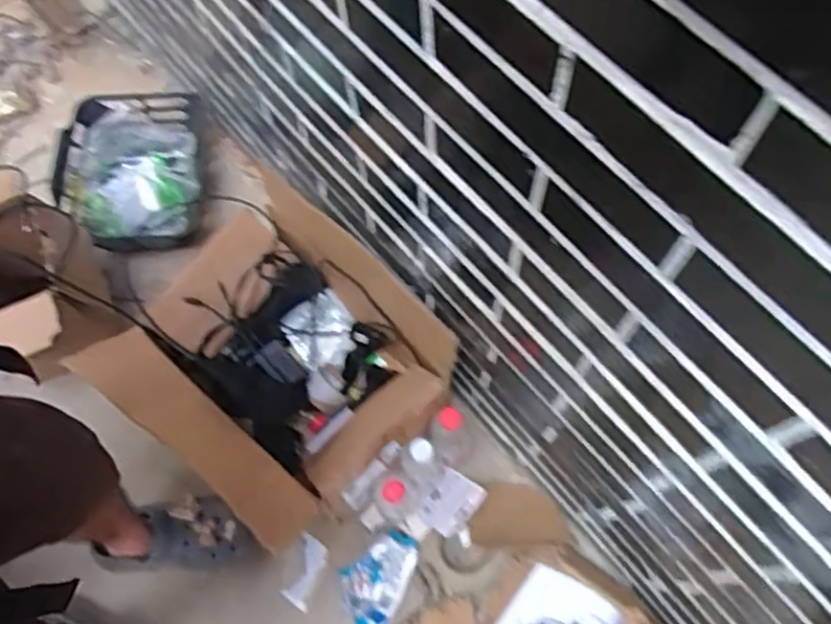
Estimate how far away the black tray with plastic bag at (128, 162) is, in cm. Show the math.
Edge pixels: (128, 94), (128, 252)
Actual span ≈ 28.6 cm
Span in pixels = 252 − 94 = 158 px
Focal length ≈ 730 px
Distance = focal length × actual span ÷ span in pixels = 730 × 28.6 ÷ 158 = 132.1 cm
